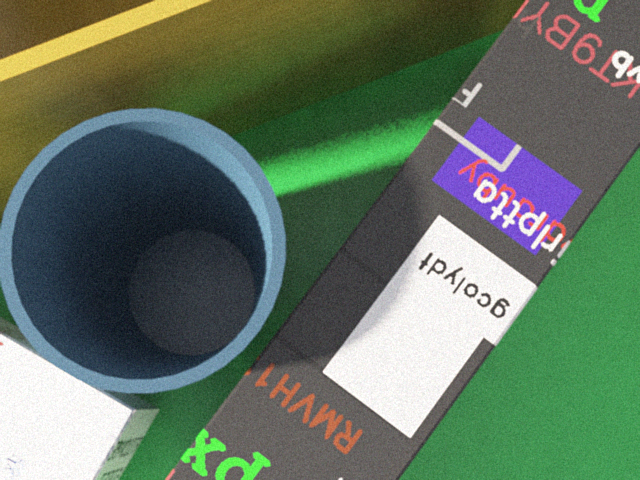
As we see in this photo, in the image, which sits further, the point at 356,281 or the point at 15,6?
the point at 15,6

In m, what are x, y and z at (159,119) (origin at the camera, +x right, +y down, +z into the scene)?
(-0.037, -0.028, 0.260)

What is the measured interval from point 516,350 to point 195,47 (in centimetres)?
14.9

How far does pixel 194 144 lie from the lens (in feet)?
0.886

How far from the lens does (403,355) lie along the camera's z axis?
0.268 m

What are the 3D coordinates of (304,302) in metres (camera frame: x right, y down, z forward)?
(-0.004, 0.015, 0.269)

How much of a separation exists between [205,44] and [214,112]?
6.0 cm

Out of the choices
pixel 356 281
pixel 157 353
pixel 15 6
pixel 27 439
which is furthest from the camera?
pixel 15 6

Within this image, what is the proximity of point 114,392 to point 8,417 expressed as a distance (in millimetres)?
31

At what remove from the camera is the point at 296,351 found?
268 mm

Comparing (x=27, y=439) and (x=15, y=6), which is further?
(x=15, y=6)

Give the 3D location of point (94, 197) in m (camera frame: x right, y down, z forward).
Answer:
(-0.059, -0.011, 0.294)

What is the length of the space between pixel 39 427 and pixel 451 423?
12.7 centimetres

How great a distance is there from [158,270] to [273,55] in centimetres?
8.9

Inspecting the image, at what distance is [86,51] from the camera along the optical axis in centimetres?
24.9

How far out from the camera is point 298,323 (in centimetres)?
26.9

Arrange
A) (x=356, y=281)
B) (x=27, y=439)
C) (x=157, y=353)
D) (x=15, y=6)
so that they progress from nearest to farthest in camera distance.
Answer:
(x=356, y=281)
(x=27, y=439)
(x=157, y=353)
(x=15, y=6)

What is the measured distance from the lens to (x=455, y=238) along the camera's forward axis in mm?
272

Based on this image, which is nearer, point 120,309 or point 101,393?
point 101,393

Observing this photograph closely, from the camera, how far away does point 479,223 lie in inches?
10.71

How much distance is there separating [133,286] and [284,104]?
0.245 feet

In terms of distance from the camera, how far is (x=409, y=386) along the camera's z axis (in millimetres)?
266

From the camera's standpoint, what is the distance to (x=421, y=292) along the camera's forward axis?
270mm
